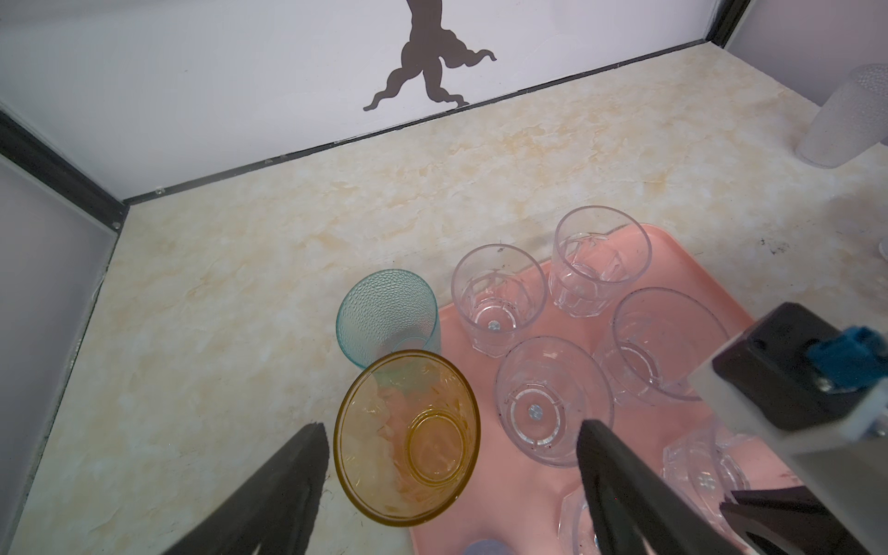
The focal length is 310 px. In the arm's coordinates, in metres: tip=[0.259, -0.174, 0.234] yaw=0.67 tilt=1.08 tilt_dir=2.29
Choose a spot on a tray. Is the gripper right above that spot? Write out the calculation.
Tray: at (509, 500)
Going straight down, the gripper lands at: (462, 465)
Offset right in the image ≈ 0.032 m
Offset up in the image ≈ -0.015 m
Image right, in the arm's axes = (cos(yaw), sin(yaw)) = (cos(0.67), sin(0.67)) = (0.784, 0.621)
Image up, in the arm's axes = (-sin(yaw), cos(yaw)) = (-0.621, 0.784)
Move = offset right × image right + offset up × image up = 0.032 × (0.784, 0.621) + (-0.015) × (-0.621, 0.784) = (0.034, 0.008) m
Target = tip + move = (0.259, -0.174) + (0.034, 0.008) = (0.293, -0.166) m
Length of the move = √(0.034² + 0.008²) = 0.035 m
Lined up (within 0.02 m)? 0.035 ≥ 0.02, so no
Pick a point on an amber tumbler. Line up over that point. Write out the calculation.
Amber tumbler: at (408, 437)
Going straight down, the gripper lands at: (462, 465)
Offset right in the image ≈ -0.058 m
Offset up in the image ≈ 0.030 m
Image right, in the arm's axes = (cos(yaw), sin(yaw)) = (cos(0.67), sin(0.67)) = (0.784, 0.621)
Image up, in the arm's axes = (-sin(yaw), cos(yaw)) = (-0.621, 0.784)
Move = offset right × image right + offset up × image up = -0.058 × (0.784, 0.621) + 0.030 × (-0.621, 0.784) = (-0.064, -0.012) m
Target = tip + move = (0.259, -0.174) + (-0.064, -0.012) = (0.195, -0.186) m
Length of the move = √((-0.064)² + (-0.012)²) = 0.065 m
Lined up to begin with (within 0.02 m)? 0.065 ≥ 0.02, so no
